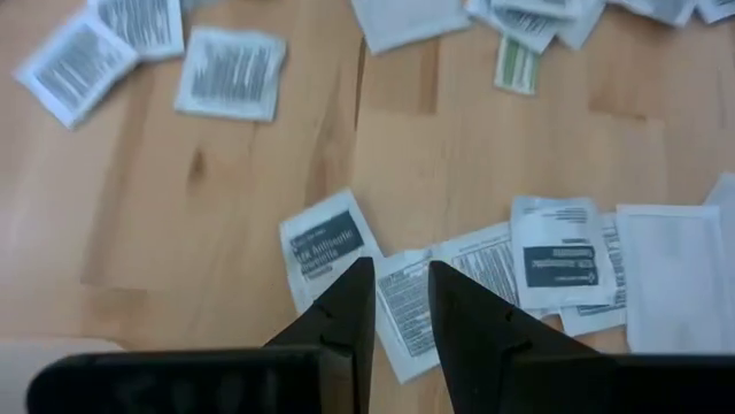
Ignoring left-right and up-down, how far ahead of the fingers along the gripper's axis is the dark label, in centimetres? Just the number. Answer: 7.6
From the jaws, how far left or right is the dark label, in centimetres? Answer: left by 3.2
